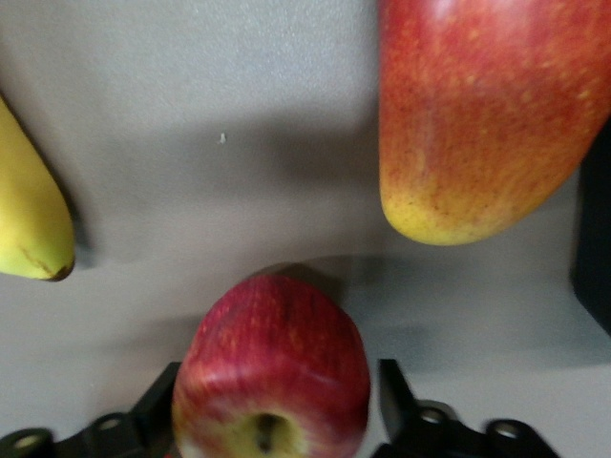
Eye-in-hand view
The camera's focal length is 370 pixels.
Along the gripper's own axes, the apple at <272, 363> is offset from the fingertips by 0.0 in to the left, 1.1 in up and 2.0 in back.
